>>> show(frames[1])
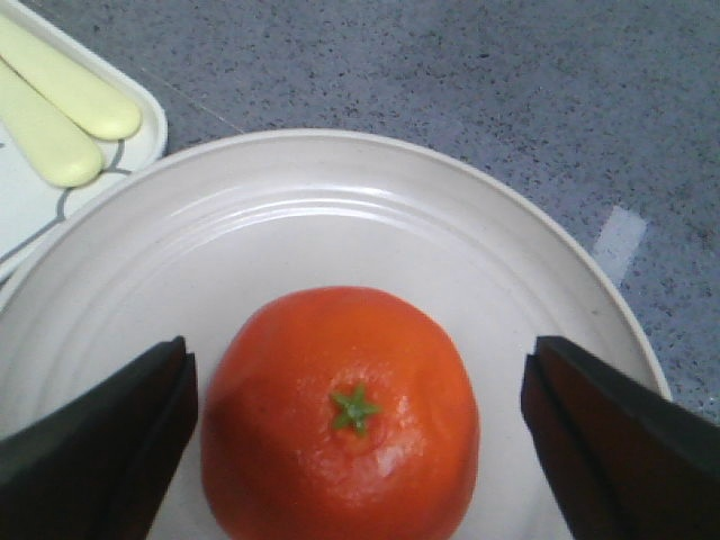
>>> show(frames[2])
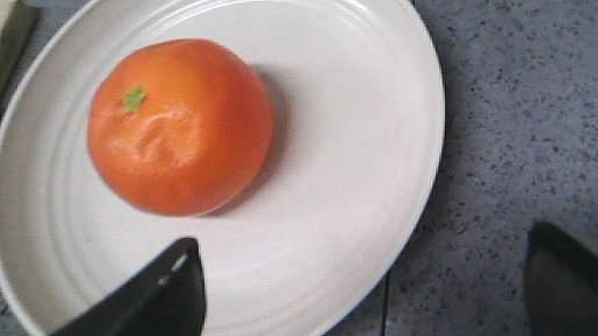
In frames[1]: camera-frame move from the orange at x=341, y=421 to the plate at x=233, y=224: 40 millimetres left, 44 millimetres up and 74 millimetres forward
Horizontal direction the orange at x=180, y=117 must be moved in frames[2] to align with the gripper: right.
